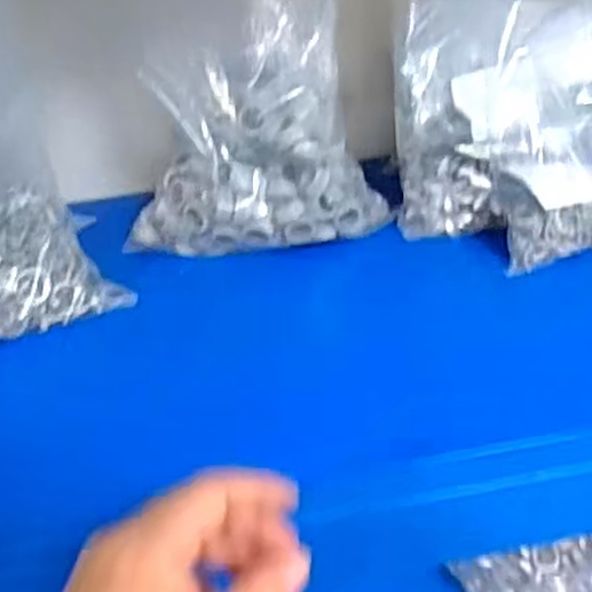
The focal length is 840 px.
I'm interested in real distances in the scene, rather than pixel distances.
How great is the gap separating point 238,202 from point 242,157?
1.52 inches

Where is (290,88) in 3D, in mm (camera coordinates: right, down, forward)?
(-4, -136, 555)

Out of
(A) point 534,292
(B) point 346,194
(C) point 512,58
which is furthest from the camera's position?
(A) point 534,292

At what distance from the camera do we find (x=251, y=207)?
579mm

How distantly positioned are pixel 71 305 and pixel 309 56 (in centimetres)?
22.8

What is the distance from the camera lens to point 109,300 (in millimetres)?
578

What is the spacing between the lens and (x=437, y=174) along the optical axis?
23.44 inches

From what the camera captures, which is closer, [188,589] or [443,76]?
[188,589]

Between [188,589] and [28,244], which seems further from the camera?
[28,244]

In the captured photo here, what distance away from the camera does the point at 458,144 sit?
0.588 meters

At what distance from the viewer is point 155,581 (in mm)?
286

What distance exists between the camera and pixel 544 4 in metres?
0.570

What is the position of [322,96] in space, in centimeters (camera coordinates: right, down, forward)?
(1.8, -13.4, 56.6)

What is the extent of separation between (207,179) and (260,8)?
12.4 centimetres

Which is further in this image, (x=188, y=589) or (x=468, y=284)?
(x=468, y=284)

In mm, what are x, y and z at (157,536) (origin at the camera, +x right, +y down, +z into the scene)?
(-48, 84, 293)

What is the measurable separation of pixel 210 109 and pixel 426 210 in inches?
6.70

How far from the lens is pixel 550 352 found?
2.286 feet

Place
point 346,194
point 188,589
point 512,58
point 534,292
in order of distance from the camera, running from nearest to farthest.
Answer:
point 188,589 < point 512,58 < point 346,194 < point 534,292

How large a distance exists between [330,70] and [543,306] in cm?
26.5

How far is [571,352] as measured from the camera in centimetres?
68.6

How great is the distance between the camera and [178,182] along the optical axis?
1.973 feet
